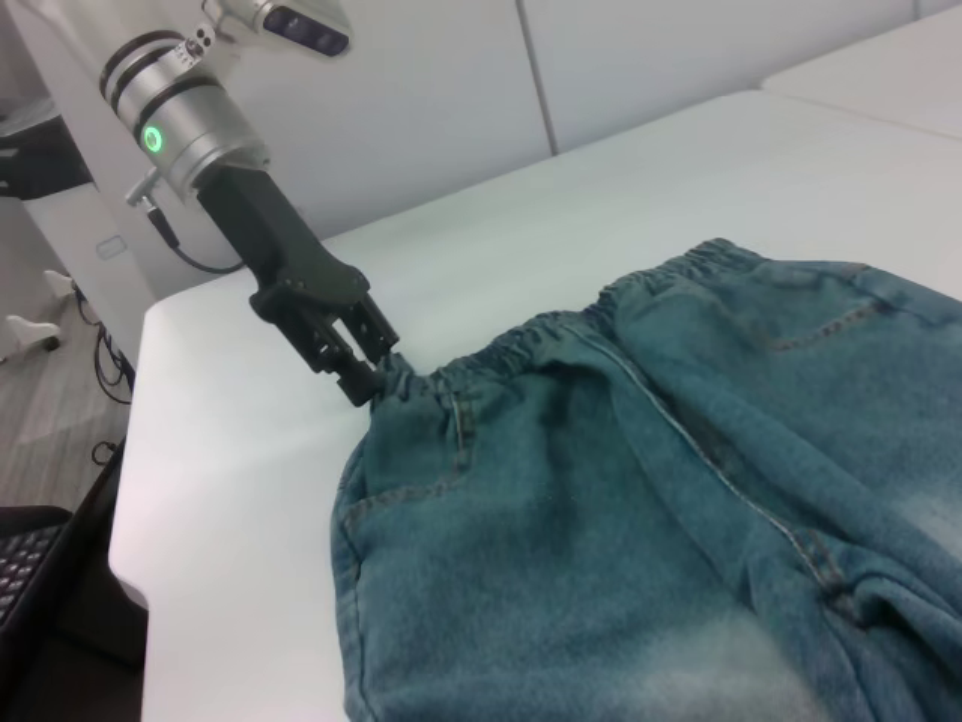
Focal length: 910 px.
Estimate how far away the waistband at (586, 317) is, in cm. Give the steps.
Actual size ≈ 23.6 cm
Opposite edges: (385, 390), (757, 256)
Apparent size = √((757 − 385)² + (390 − 256)²) = 395 px
Distance from the camera = focal length × actual size ÷ apparent size = 910 × 23.6 ÷ 395 = 54.4 cm
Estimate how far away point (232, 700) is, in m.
0.379
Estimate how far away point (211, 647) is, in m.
0.410
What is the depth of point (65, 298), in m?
3.017
